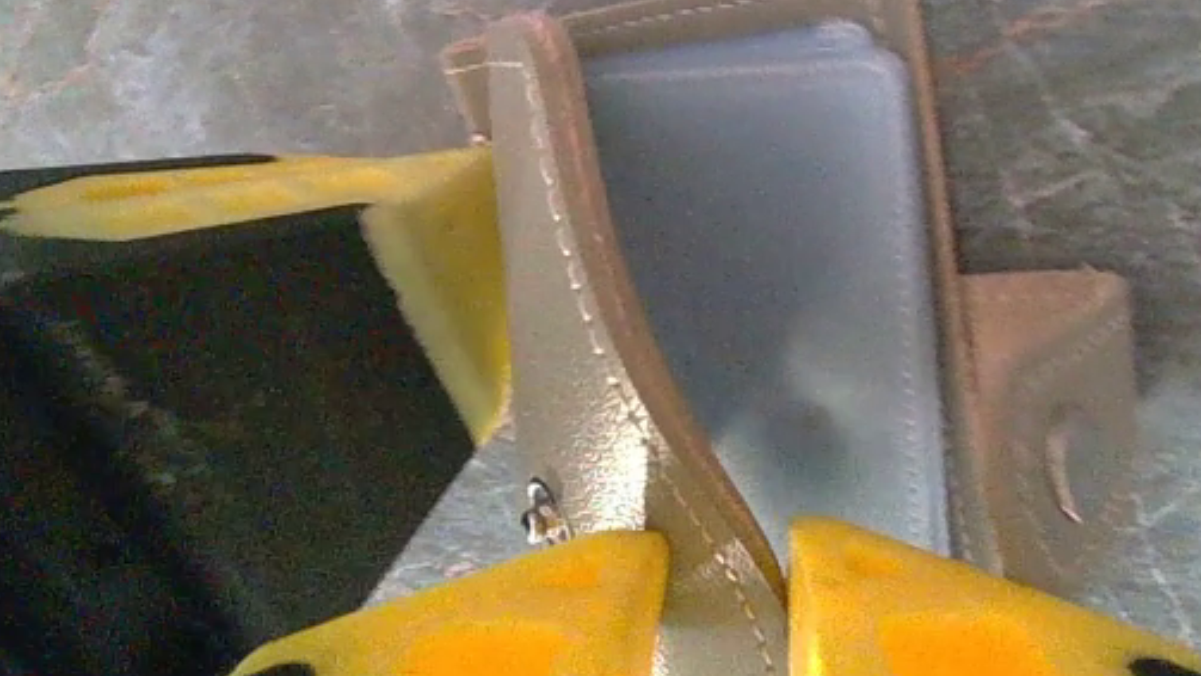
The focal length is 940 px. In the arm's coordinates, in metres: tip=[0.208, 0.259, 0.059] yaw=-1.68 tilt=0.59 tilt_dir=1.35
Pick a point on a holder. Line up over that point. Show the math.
Holder: pixel (939, 194)
Going straight down, the gripper lands at: (715, 558)
Error right in the picture ~ 0.006 m
Error up in the picture ~ 0.029 m
Picture right, in the arm's axes = (cos(yaw), sin(yaw)) = (cos(-1.68), sin(-1.68)) = (-0.109, -0.994)
Picture up, in the arm's axes = (-sin(yaw), cos(yaw)) = (0.994, -0.109)
Move = error right * picture right + error up * picture up = 0.006 * (-0.109, -0.994) + 0.029 * (0.994, -0.109) = (0.028, -0.009) m
Goal = tip + move = (0.208, 0.259) + (0.028, -0.009) = (0.236, 0.250) m
Length of the move = sqrt(0.028**2 + (-0.009)**2) = 0.029 m
Lined up before the move (within 0.02 m)? 0.029 >= 0.02, so no
